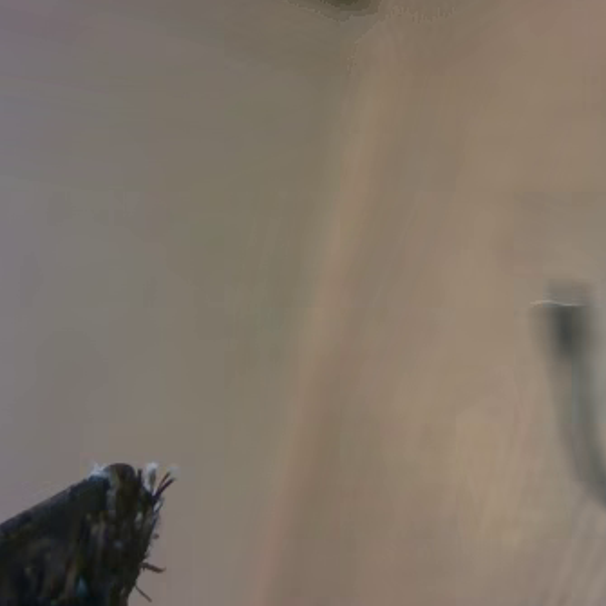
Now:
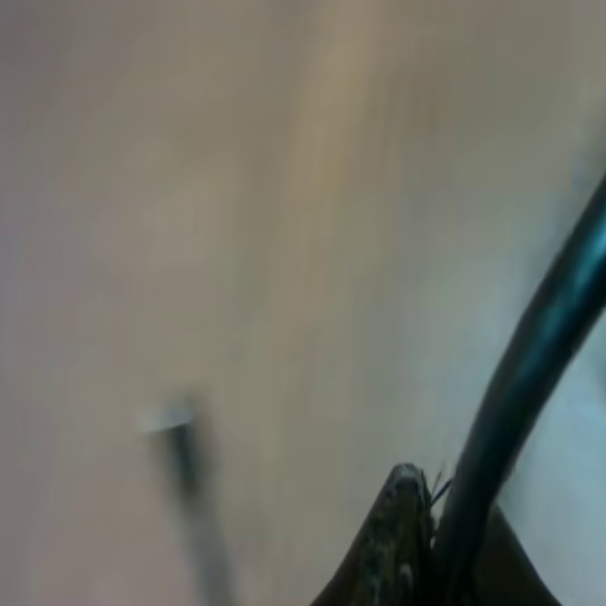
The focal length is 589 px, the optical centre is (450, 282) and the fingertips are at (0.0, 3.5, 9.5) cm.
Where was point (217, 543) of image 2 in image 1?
[588, 395]
